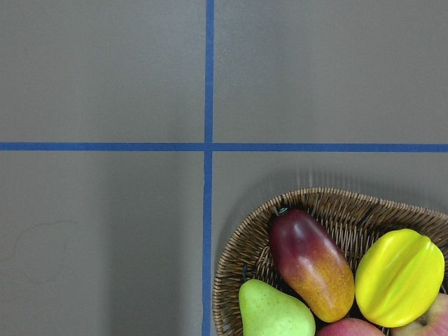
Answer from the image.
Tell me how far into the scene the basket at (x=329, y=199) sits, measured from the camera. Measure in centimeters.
Approximately 35.1 cm
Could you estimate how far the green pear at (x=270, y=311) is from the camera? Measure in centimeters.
Approximately 31.7 cm
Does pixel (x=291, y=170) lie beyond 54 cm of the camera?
Nope
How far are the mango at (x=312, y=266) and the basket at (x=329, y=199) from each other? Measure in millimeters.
Approximately 77 mm
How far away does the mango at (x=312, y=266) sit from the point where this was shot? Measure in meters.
Approximately 0.316 m
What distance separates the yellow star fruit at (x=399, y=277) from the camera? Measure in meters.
Approximately 0.316 m
